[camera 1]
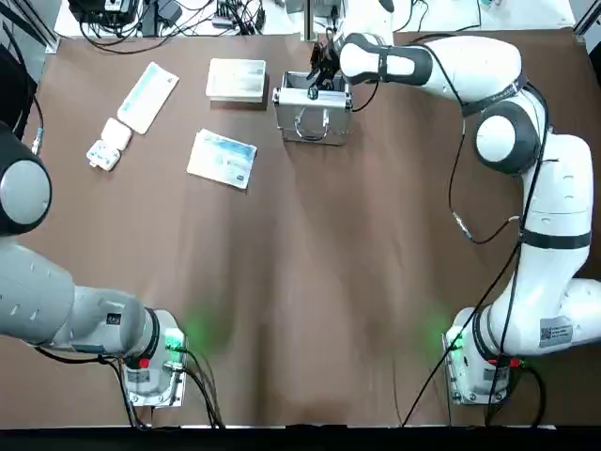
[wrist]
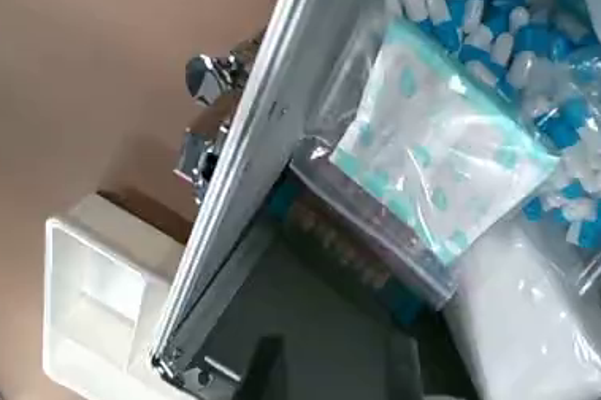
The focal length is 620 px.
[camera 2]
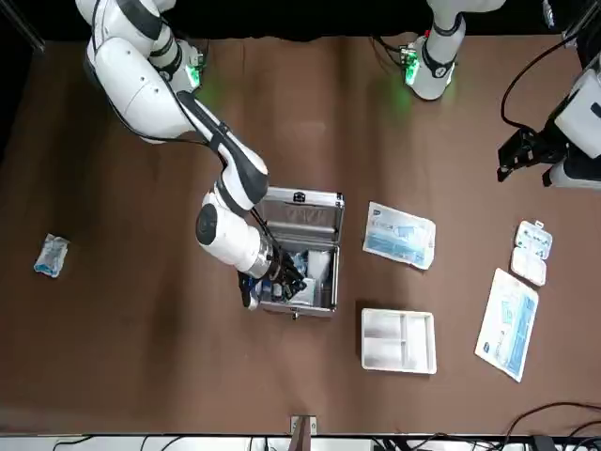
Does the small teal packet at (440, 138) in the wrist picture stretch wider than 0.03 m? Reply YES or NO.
YES.
